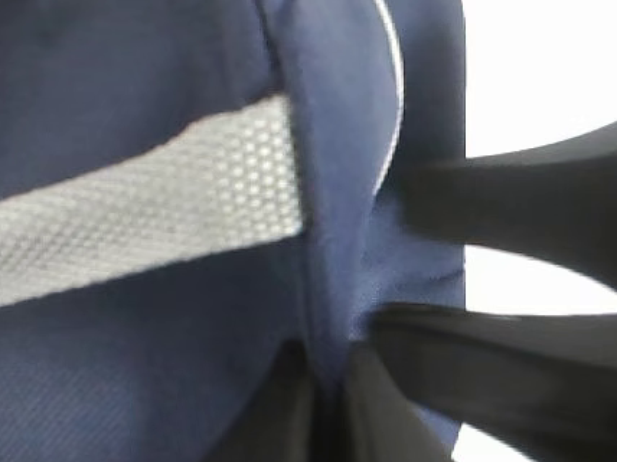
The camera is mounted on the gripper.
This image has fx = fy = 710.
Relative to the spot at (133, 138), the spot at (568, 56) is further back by 0.489 metres.
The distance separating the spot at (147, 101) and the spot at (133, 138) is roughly 0.006 metres.
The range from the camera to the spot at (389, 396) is 0.097 metres.
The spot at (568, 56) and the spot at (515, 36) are 0.076 metres apart.
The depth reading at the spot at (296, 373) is 0.104 metres.
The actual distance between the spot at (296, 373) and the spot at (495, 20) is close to 0.491 metres.
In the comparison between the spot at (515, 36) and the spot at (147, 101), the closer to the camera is the spot at (147, 101).
